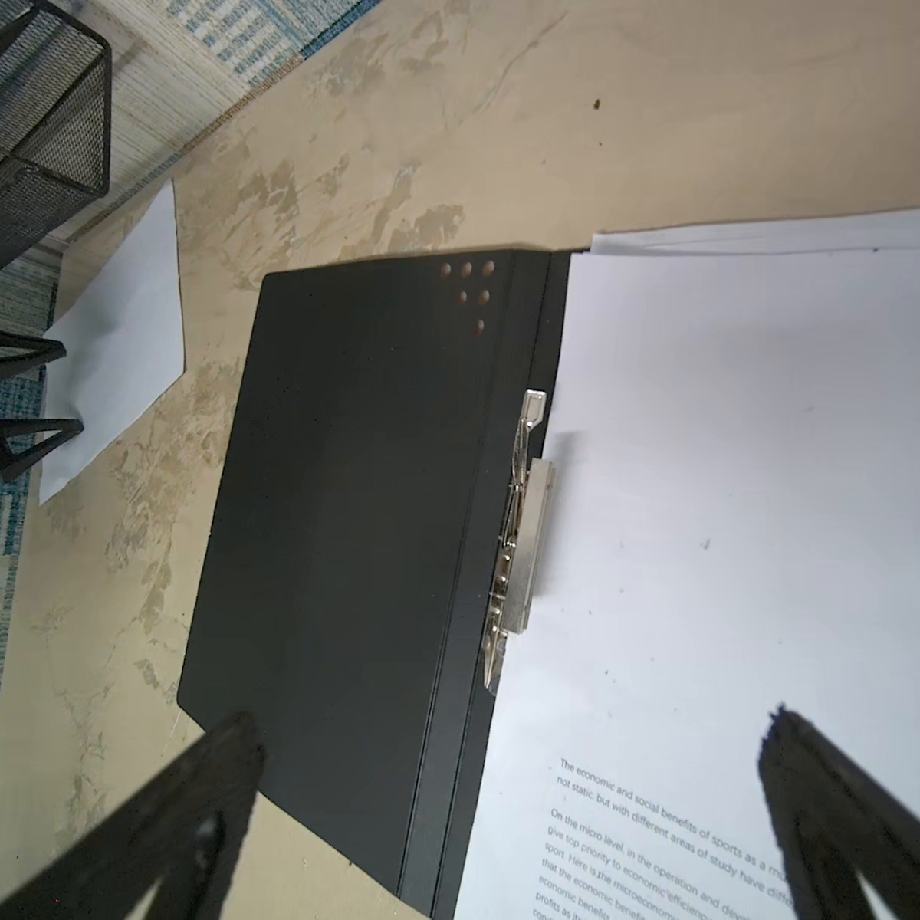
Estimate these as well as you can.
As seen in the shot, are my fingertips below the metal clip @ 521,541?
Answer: Yes.
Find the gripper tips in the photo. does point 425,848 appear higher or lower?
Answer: Lower.
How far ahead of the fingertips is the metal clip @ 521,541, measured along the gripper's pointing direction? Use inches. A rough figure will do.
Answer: 5 inches.
